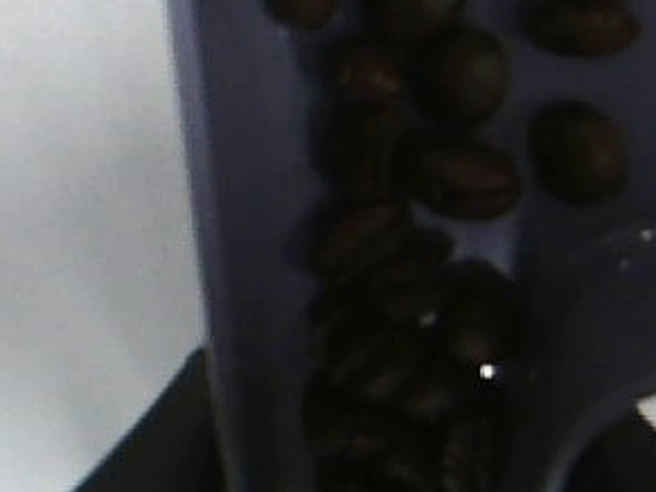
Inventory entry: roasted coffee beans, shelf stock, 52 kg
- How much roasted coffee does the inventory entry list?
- The entry lists 52 kg of roasted coffee beans.
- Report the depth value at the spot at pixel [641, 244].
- Roughly 11.8 centimeters
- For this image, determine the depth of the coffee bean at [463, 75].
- Roughly 10.6 centimeters
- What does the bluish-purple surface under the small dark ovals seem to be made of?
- Possibly smooth plastic
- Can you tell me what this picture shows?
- It is a dim, blurry close-up of dark roasted coffee beans piled on a bluish-purple surface, with a pale grey area on the left.
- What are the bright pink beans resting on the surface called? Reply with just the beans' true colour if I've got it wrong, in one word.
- Brown
